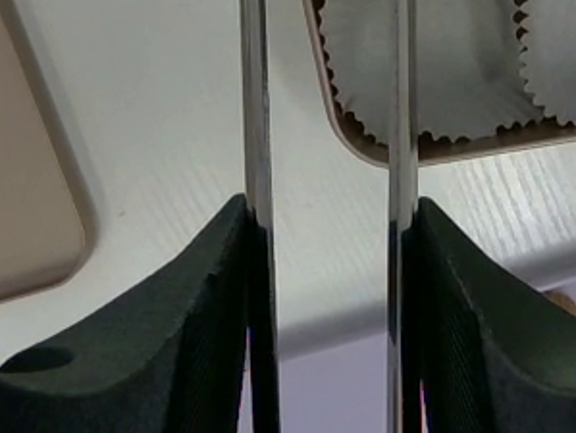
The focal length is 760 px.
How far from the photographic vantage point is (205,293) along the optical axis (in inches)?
3.85

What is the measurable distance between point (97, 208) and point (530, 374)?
26.1 cm

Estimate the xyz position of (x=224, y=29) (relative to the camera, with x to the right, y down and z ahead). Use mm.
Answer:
(-23, -69, 274)

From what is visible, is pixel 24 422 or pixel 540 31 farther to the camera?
pixel 540 31

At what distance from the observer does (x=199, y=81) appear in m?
0.28

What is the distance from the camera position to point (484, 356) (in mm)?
75

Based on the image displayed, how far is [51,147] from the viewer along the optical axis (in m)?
0.30

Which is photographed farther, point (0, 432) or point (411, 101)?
point (411, 101)

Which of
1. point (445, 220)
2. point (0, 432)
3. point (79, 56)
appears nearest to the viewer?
point (0, 432)

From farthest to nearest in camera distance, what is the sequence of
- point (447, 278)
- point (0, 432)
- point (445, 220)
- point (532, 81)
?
point (532, 81) → point (445, 220) → point (447, 278) → point (0, 432)

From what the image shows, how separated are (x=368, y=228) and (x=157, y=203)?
0.08 metres

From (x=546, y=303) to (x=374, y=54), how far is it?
0.18 meters

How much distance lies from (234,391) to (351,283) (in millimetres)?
194

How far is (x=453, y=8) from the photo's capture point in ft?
0.82

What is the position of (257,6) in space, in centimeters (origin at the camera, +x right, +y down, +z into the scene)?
(-1.1, -7.5, 26.7)

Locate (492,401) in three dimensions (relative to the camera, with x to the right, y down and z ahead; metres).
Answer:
(0.017, 0.016, 0.065)

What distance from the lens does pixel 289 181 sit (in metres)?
0.29

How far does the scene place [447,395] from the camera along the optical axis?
3.59 inches

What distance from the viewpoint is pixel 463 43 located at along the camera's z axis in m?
0.25

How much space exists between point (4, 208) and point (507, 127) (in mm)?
198

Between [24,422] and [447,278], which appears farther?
[447,278]

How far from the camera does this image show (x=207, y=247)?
117mm

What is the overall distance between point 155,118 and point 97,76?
0.03 metres
